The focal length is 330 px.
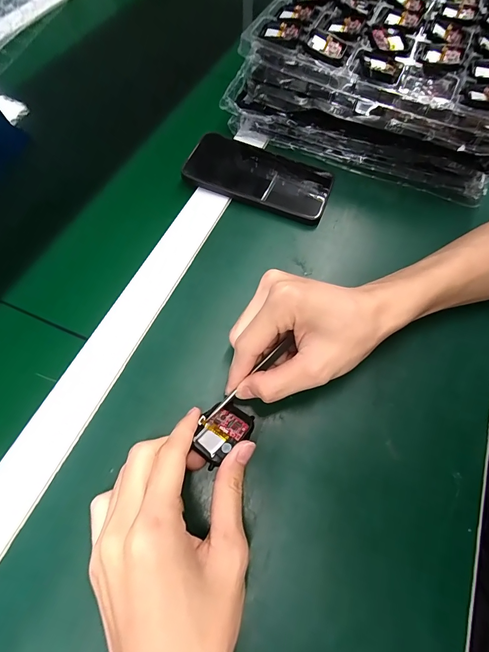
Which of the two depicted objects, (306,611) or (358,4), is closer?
(306,611)

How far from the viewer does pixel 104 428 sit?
26.9 centimetres

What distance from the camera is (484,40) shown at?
32.0 cm

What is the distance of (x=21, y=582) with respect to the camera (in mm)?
233

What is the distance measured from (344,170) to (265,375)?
0.280 m

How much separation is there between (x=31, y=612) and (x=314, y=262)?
0.334m

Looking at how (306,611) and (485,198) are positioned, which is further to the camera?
(485,198)

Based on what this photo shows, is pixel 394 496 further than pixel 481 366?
No

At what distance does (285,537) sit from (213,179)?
33.1cm

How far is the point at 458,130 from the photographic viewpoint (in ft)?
0.995

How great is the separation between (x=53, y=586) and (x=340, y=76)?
0.482 m

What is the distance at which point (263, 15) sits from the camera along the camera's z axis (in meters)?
0.335

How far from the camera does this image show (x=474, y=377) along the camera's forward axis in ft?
0.931

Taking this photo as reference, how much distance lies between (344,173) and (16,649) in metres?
0.483

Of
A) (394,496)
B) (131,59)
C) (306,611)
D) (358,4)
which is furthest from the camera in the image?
(131,59)

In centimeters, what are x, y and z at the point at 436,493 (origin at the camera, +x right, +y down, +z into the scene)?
(14.7, 12.6, 25.6)

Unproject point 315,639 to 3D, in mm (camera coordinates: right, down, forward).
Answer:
(45, 196, 222)

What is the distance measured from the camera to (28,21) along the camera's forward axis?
0.499 m

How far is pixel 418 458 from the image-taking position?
0.864ft

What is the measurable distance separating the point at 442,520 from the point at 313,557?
101 mm

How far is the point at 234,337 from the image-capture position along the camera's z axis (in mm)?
256

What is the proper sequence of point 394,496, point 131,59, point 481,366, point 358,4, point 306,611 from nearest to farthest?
1. point 306,611
2. point 394,496
3. point 481,366
4. point 358,4
5. point 131,59

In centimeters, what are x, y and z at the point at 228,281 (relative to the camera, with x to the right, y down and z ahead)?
(-1.5, -4.5, 32.1)
